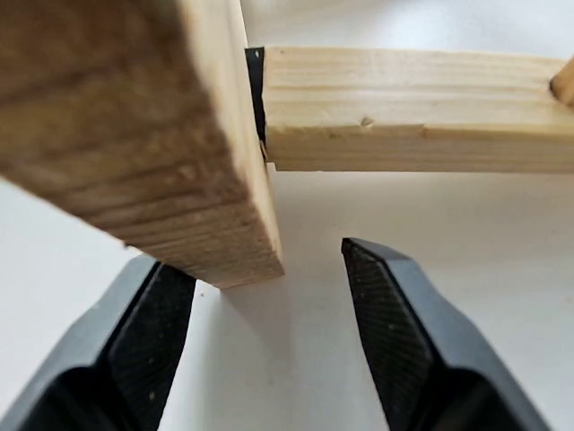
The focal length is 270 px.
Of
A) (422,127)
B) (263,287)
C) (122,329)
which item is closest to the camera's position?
(122,329)

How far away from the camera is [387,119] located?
0.08 meters

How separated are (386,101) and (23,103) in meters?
0.08

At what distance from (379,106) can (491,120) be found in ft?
0.11

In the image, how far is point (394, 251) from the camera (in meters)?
0.08

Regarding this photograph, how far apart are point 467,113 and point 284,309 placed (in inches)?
3.32

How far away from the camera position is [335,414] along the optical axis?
85 mm

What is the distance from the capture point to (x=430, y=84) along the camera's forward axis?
8.1 cm

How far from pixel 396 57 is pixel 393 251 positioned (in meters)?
0.06

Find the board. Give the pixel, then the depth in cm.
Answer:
(135,135), 3.2 cm

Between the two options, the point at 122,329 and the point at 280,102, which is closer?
the point at 122,329

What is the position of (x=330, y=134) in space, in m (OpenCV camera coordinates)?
(0.013, -0.027, 0.075)

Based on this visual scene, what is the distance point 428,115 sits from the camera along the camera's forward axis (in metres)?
0.08

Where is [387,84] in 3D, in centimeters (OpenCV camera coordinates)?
(3.1, -4.3, 8.0)

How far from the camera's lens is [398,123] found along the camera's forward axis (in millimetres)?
76

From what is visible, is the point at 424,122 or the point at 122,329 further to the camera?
the point at 424,122

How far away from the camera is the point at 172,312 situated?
0.242 ft

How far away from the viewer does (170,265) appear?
71 mm
